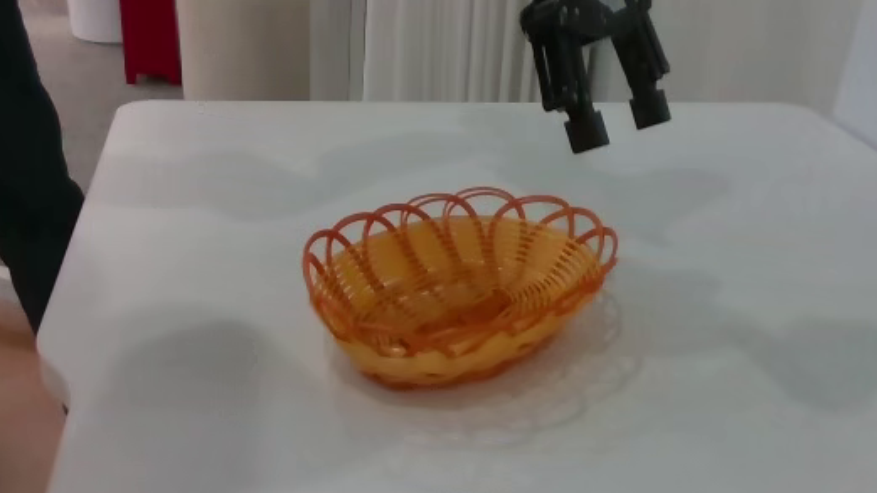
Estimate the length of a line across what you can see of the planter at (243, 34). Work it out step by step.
True size ≈ 30.1 cm
Endpoints: (180, 34), (308, 34)
Size in the image = 308 - 180 = 128 px
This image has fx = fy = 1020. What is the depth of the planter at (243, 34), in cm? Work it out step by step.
Depth = focal length * true size / size in the image = 1020 * 30.1 / 128 = 239.9 cm
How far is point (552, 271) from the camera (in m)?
0.537
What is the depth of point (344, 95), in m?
2.336
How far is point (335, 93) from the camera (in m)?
2.341
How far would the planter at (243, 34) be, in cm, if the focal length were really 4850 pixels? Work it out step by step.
Depth = focal length * true size / size in the image = 4850 * 30.1 / 128 = 1140.5 cm
